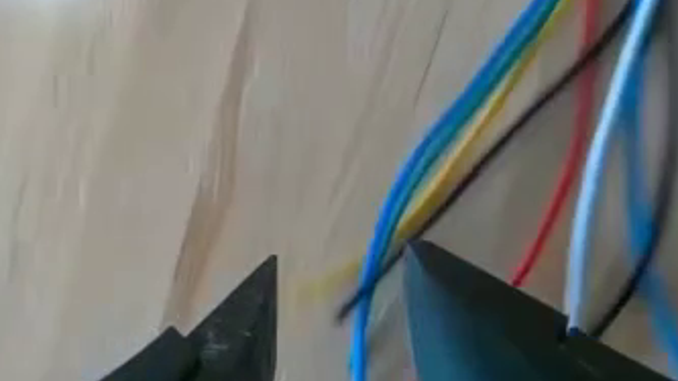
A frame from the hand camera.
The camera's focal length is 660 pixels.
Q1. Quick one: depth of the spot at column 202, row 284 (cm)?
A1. 19.1

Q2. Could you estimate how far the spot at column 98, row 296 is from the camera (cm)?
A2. 20.6

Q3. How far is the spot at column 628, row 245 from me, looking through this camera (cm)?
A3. 14.7

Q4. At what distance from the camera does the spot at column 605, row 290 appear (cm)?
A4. 14.8

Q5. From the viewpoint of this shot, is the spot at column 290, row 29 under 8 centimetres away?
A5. no

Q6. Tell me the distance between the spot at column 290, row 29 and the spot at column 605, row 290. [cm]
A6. 10.6

